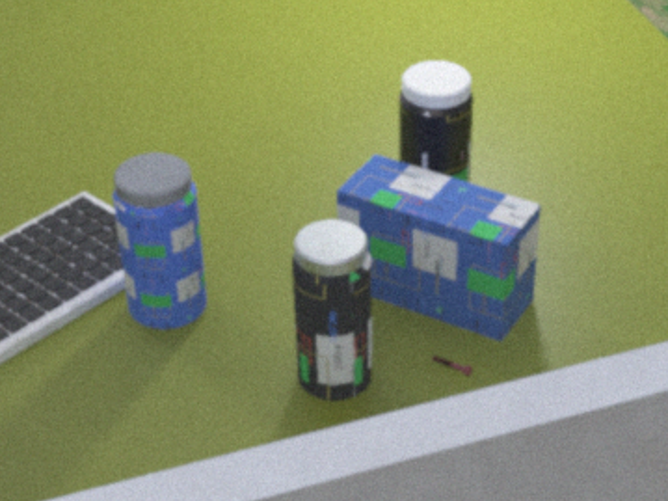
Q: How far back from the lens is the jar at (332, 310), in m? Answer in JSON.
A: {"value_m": 1.18}
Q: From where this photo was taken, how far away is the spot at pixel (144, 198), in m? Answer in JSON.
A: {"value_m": 1.23}
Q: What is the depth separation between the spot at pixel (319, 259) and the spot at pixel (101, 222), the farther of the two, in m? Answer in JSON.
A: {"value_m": 0.27}
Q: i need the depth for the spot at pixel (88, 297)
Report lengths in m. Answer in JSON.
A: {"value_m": 1.34}
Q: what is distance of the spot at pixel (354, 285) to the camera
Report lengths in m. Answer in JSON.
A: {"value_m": 1.17}
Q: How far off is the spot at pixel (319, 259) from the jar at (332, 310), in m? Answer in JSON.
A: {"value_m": 0.05}
